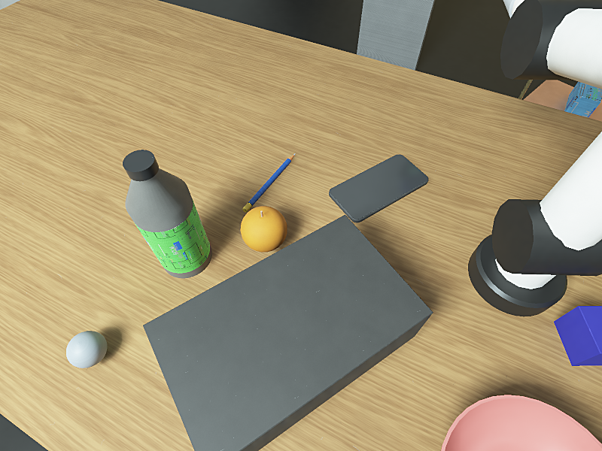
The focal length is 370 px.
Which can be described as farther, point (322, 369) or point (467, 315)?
point (467, 315)

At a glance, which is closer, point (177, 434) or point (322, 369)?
point (322, 369)

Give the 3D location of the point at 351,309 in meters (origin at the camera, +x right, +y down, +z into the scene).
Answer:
(0.052, 0.086, 0.375)

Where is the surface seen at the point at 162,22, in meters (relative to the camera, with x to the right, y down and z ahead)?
(-0.330, -0.484, 0.869)

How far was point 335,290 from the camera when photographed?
0.387 metres

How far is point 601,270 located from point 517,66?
0.238 meters

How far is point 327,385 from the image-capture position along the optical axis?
333mm

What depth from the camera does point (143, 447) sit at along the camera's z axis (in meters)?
0.373

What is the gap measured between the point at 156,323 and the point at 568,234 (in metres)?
0.411

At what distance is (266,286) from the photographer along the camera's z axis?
15.34 inches

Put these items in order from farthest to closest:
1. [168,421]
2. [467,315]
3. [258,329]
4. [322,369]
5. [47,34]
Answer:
[47,34] → [467,315] → [168,421] → [258,329] → [322,369]

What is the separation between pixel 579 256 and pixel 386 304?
196 millimetres

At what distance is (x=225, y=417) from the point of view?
31.8cm

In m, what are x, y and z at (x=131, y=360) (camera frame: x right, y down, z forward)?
(-0.196, 0.156, 0.422)

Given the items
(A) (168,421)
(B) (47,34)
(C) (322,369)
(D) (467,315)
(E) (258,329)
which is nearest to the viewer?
(C) (322,369)

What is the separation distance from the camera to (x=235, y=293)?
38.5cm

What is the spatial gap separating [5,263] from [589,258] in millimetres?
700

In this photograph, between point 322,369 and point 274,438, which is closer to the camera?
point 322,369

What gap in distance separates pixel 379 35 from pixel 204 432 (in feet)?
6.094

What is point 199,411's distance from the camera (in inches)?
12.63

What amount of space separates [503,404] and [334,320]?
0.610 ft

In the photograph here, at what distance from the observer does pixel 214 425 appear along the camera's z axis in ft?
1.032

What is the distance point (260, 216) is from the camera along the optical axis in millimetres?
468
